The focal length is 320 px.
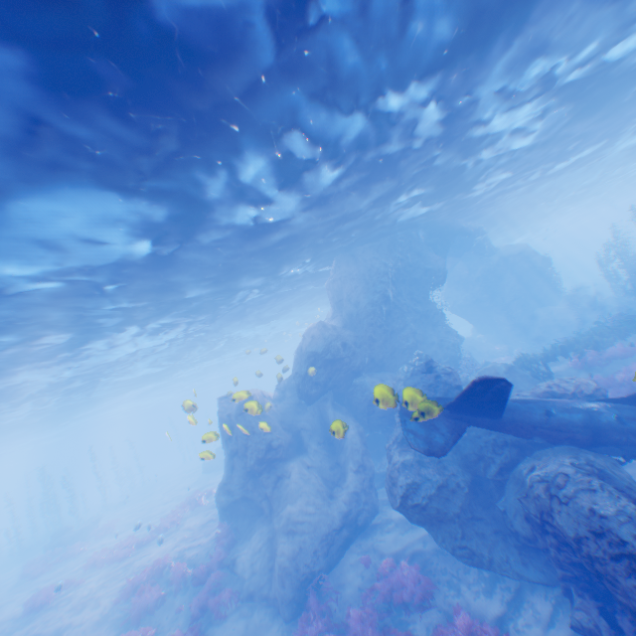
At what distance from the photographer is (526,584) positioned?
923 centimetres

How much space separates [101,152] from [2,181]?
221 cm

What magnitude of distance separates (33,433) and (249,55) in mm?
56621

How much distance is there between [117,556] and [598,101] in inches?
1408

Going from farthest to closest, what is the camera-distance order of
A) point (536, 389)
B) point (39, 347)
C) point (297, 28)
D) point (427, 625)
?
point (39, 347)
point (536, 389)
point (427, 625)
point (297, 28)

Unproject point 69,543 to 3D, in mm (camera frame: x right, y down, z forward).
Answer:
(-21760, 19675, 27797)

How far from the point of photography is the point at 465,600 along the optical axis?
9.82 meters

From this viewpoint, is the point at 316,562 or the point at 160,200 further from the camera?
the point at 316,562

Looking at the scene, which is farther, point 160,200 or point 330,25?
point 160,200

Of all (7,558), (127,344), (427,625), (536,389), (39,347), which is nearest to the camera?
(427,625)

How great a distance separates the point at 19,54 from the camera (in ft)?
17.0

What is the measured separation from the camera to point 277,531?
12.9 metres

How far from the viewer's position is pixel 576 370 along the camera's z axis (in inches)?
612

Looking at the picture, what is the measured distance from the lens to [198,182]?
9.65 m

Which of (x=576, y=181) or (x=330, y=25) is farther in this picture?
(x=576, y=181)

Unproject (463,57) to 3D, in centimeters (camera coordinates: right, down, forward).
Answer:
(415, -744, 907)

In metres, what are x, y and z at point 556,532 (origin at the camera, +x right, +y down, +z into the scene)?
(5.72, 5.15, 7.65)

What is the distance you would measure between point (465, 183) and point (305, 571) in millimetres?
20620

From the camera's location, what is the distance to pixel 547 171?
22406mm

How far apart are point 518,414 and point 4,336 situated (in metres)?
20.4

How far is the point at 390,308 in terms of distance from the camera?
20.9 meters

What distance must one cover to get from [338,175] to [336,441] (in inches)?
493

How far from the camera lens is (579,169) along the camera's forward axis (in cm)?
2531
